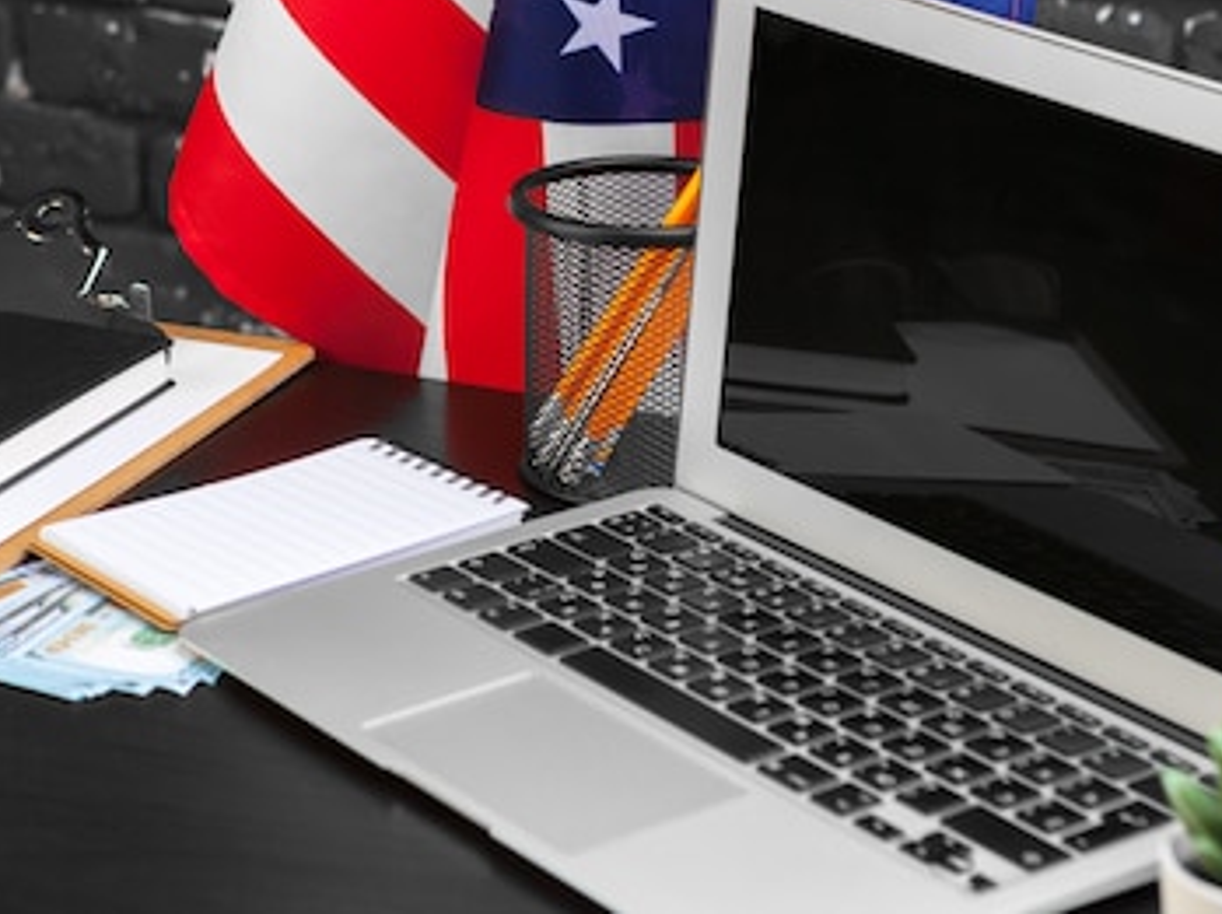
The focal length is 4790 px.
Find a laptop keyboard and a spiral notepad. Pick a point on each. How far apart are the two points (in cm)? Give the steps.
Laptop keyboard: at (821, 695), depth ≈ 139.8 cm
Spiral notepad: at (271, 527), depth ≈ 152.9 cm
Difference in the image plane ≈ 16.7 cm
Depth difference = 152.9 - 139.8 = 13.1 cm
Straight-line distance = sqrt(difference in the image plane^2 + depth difference^2) = sqrt(16.7^2 + 13.1^2) = 21.2 cm
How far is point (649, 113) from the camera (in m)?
1.74
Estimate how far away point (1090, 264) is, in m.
1.38
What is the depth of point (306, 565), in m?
1.50
